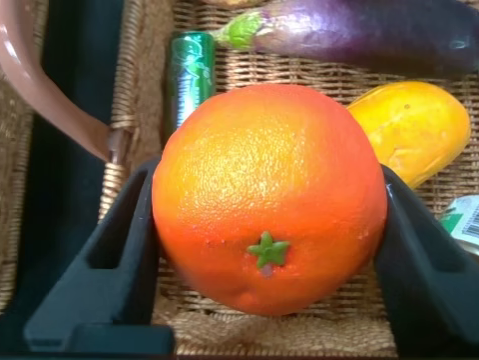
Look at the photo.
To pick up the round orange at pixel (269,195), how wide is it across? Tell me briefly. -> 66 millimetres wide.
